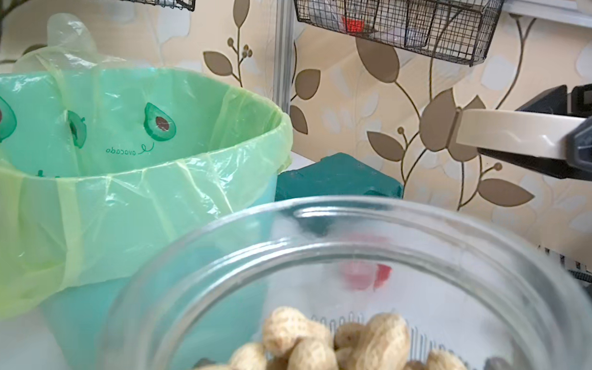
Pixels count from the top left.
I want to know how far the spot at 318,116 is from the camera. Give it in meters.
About 0.889 m
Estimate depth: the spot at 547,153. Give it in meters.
About 0.163 m
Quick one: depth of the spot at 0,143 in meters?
About 0.322 m
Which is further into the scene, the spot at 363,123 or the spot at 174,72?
The spot at 363,123
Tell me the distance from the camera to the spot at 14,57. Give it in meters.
About 0.507 m
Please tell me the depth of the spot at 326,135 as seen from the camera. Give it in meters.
About 0.890 m
